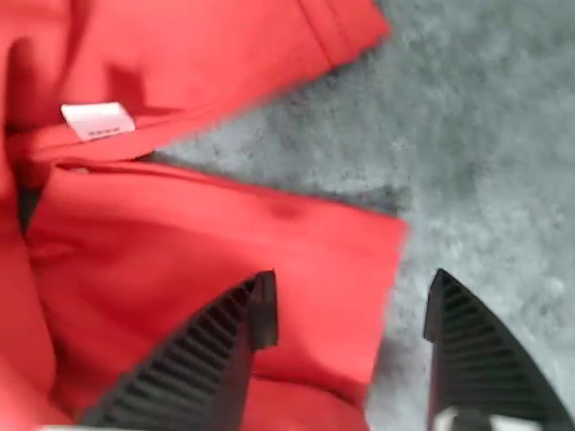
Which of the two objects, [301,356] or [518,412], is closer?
[518,412]

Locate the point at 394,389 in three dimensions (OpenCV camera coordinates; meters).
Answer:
(0.037, 0.060, 0.167)

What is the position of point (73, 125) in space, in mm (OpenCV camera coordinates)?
(-58, -24, 133)

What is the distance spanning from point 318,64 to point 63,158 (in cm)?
7.8

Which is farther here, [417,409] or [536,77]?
[417,409]

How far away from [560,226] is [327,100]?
0.259ft

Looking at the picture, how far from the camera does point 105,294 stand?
15.8 centimetres

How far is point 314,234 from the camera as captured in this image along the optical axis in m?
0.142

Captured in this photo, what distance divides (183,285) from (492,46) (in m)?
0.114

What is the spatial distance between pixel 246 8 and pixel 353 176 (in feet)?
0.180

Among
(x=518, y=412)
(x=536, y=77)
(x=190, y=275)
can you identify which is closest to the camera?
(x=518, y=412)

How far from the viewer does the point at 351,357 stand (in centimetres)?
14.3

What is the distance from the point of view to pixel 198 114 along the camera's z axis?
5.45 inches

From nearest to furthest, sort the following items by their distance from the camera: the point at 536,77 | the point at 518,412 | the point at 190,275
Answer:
the point at 518,412 < the point at 536,77 < the point at 190,275

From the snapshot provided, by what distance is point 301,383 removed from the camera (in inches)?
5.90

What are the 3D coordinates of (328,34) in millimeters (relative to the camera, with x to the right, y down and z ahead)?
(11, -48, 127)

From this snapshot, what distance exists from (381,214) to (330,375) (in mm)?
51

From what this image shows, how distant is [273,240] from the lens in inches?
5.71

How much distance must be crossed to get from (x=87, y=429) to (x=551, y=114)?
133mm

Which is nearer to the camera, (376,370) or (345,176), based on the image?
(345,176)

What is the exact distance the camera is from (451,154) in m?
0.138

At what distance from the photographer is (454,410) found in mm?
81

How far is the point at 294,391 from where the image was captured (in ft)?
0.478
